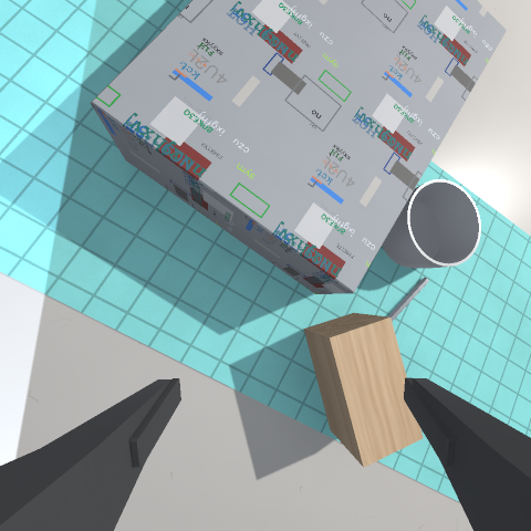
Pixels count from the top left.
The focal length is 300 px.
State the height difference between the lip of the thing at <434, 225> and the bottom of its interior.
0.030 m
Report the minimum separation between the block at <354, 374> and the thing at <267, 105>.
0.019 m
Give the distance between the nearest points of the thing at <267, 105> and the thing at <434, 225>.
0.009 m
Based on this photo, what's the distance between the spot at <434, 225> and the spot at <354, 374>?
0.131 m
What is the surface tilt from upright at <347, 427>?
1°
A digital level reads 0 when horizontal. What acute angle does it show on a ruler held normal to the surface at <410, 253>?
2°
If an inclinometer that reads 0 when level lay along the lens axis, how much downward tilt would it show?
78°
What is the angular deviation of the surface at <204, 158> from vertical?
90°
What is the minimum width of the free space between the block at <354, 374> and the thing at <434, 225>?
0.045 m
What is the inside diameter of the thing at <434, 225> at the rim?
0.051 m
